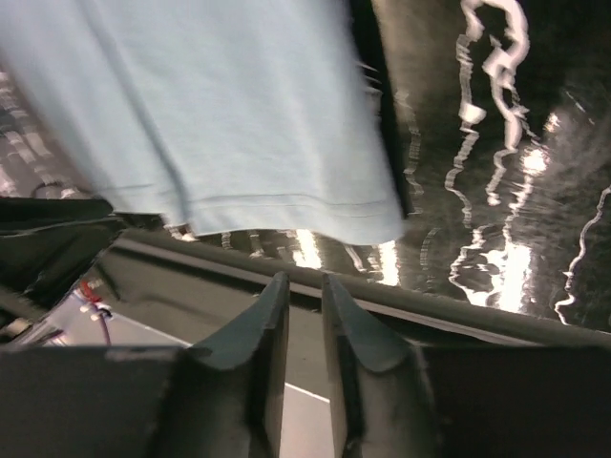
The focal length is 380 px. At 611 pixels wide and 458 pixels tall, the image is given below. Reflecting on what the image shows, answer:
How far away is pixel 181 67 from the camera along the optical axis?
7.16 inches

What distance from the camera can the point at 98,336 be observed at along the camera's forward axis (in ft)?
1.925

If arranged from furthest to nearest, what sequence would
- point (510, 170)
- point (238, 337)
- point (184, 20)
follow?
point (184, 20)
point (510, 170)
point (238, 337)

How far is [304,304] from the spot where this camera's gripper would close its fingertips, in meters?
0.123

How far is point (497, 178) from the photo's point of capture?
5.78 inches

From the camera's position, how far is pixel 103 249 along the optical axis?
0.269 metres

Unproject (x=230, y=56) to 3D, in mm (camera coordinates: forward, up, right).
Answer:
(167, 79, -35)

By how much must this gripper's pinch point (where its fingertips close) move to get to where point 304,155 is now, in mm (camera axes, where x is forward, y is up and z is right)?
(35, 58, -1)

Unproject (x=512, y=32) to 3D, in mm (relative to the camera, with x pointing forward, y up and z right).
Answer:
(116, 63, 64)

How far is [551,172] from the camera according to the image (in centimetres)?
13.6

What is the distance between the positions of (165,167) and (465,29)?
0.186 metres

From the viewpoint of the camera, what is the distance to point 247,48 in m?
0.161

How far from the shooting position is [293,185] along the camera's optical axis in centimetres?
19.9

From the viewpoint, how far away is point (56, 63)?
0.759 feet

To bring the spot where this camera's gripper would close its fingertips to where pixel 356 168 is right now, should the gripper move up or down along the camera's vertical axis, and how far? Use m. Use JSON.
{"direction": "up", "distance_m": 0.050}

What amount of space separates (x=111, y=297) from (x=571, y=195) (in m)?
0.466

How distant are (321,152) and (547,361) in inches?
6.07

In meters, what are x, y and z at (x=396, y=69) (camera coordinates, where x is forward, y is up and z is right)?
(0.139, 0.061, 0.033)

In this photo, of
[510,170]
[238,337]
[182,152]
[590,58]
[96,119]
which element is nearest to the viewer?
[238,337]

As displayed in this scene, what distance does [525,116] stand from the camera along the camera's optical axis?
0.422 ft

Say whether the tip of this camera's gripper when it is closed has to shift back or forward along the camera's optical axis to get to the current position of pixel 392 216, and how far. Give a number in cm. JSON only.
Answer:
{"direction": "forward", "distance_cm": 3.3}

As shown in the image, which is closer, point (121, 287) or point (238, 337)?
point (238, 337)

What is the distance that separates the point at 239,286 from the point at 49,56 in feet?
0.647

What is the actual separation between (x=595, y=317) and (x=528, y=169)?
0.262ft

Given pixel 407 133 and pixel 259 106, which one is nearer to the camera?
pixel 407 133

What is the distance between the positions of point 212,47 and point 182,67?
23mm
